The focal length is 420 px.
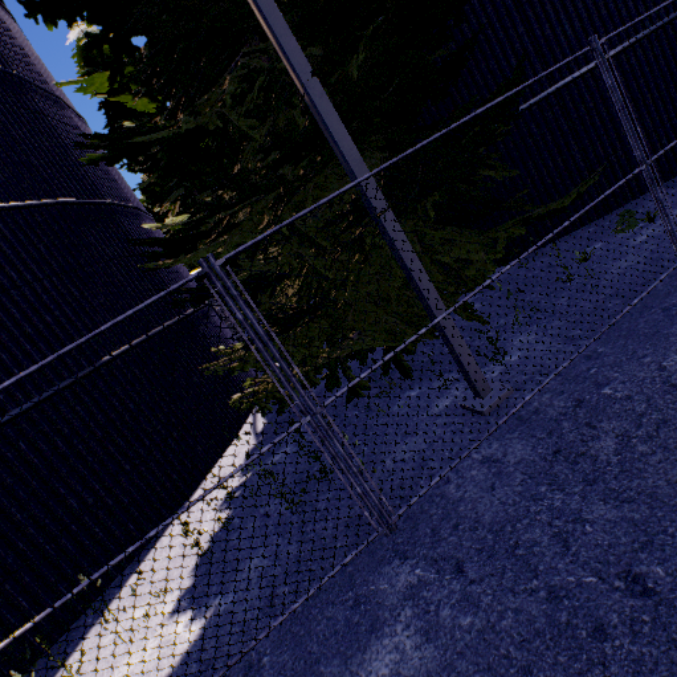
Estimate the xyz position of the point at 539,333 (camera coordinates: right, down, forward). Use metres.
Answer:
(3.00, -0.09, 6.05)

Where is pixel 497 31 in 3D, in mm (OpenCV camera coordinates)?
(3284, -6318, 8161)

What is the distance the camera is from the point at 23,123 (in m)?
8.90

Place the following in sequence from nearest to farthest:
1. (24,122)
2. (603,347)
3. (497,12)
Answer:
(603,347) → (497,12) → (24,122)

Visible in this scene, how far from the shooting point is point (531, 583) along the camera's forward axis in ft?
10.1

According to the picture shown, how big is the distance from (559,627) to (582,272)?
5.96 metres

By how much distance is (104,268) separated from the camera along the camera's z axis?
895 centimetres

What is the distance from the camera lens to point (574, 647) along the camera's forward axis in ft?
8.79

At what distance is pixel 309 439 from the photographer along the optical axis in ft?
24.8

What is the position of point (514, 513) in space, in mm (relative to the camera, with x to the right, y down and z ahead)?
(1565, 1527, 3696)

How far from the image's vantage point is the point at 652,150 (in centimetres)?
844

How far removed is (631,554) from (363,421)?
168 inches

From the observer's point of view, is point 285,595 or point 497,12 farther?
point 497,12

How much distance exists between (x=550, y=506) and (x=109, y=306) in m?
8.33

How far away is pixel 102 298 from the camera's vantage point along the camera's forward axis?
8.60 meters

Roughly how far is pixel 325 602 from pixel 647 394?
3636 mm

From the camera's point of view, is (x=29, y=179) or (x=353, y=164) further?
(x=29, y=179)

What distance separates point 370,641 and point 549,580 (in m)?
1.45

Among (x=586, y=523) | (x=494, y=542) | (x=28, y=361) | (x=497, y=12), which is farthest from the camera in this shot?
(x=497, y=12)

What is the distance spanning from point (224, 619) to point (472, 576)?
2.79 metres

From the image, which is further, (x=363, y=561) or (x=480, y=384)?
(x=480, y=384)

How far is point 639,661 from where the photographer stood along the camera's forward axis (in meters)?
2.48

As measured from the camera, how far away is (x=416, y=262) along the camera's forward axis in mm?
4856
